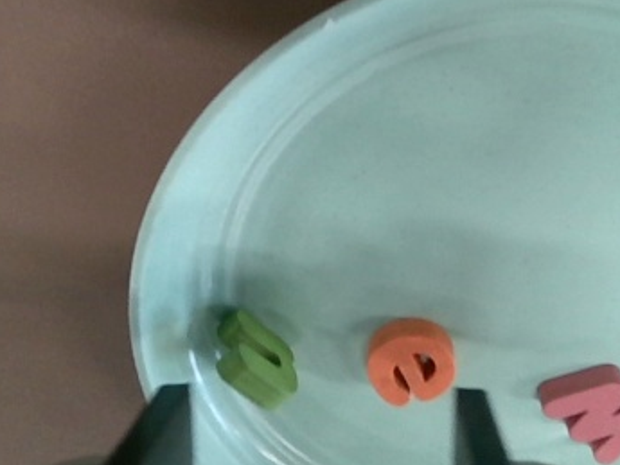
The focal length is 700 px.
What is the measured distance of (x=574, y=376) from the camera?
0.20 m

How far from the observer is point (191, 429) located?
164mm

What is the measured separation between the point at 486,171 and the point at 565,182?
2.1 centimetres

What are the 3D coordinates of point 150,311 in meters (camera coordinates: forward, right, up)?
(0.181, -0.040, -0.019)

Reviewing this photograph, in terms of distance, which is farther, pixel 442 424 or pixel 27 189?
pixel 442 424

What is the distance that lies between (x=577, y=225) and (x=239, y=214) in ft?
0.29

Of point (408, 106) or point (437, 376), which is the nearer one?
point (408, 106)

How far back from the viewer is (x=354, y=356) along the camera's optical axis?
208mm

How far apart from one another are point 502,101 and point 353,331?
0.261ft

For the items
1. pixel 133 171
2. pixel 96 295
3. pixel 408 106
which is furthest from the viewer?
pixel 96 295

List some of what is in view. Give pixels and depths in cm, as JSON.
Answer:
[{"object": "green plate", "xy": [602, 148], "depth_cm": 17.0}]

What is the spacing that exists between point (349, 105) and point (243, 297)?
64 mm

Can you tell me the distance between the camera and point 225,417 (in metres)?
0.21

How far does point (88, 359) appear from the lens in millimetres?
224

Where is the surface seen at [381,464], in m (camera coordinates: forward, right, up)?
(0.226, 0.023, -0.073)

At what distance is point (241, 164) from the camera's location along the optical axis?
0.17 m

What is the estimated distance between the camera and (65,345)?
0.730 feet

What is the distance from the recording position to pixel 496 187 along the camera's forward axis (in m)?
0.18
